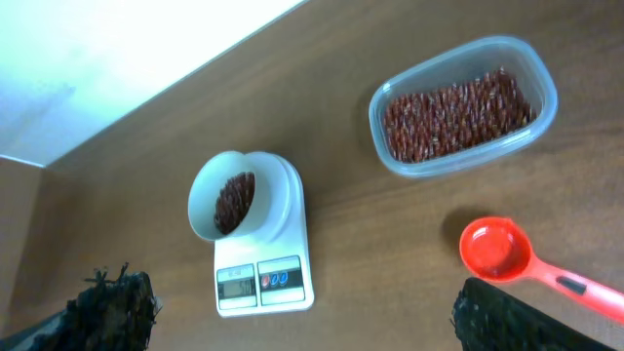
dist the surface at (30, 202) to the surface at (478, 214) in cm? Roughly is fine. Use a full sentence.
The estimated distance from the surface at (478, 214) to the surface at (30, 202) is 116 cm.

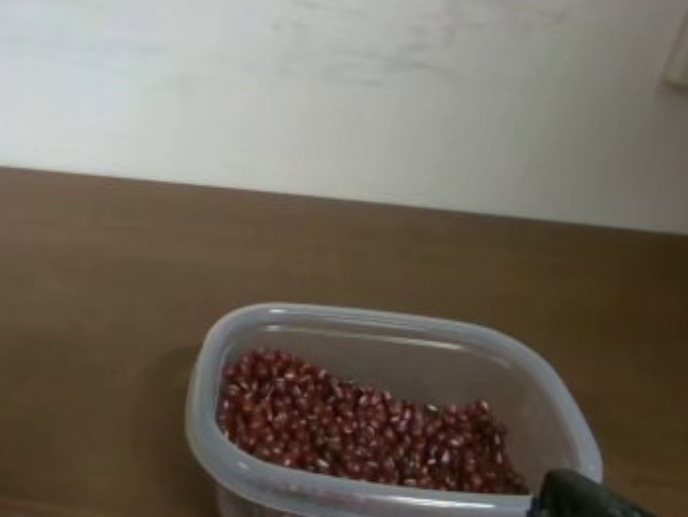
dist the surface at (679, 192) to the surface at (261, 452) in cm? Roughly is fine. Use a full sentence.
The estimated distance from the surface at (261, 452) to the surface at (679, 192) is 55 cm.

